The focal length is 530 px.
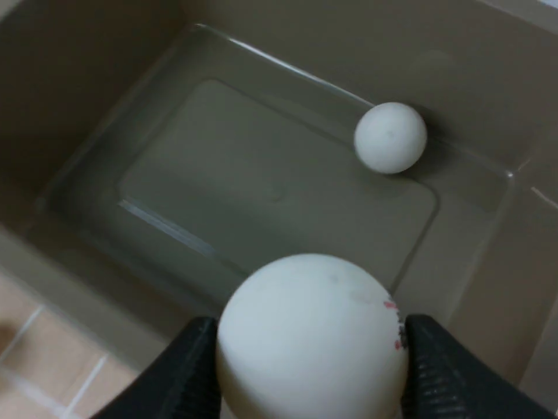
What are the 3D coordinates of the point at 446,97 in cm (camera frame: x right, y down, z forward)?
(10.0, -6.6, 31.3)

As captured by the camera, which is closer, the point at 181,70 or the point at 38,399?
the point at 38,399

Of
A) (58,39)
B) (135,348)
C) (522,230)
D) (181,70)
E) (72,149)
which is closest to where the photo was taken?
(135,348)

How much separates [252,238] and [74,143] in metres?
0.130

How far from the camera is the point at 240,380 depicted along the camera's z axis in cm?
9.5

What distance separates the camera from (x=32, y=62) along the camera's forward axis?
0.295 meters

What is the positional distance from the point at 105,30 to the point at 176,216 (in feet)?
0.399

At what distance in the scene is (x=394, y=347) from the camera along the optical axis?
0.097 metres

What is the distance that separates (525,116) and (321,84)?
0.130 metres

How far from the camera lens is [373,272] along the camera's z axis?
11.59 inches

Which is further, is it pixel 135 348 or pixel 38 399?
pixel 38 399

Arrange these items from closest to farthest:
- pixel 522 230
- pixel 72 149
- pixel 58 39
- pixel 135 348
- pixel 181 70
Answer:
pixel 135 348
pixel 522 230
pixel 58 39
pixel 72 149
pixel 181 70

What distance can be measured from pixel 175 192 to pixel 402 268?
0.143 m

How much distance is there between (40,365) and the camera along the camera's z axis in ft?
0.934

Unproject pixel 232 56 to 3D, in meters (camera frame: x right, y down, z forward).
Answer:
(-0.032, -0.107, 0.370)

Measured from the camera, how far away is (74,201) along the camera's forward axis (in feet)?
1.069

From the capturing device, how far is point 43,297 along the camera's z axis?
204 mm

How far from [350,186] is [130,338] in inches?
6.67

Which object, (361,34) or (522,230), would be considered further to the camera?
(361,34)

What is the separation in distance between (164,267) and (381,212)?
13.0 centimetres

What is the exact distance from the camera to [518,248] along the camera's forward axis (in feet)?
0.845

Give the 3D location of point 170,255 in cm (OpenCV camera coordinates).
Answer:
(-6.3, 2.7, 30.6)

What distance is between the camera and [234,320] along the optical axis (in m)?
0.101
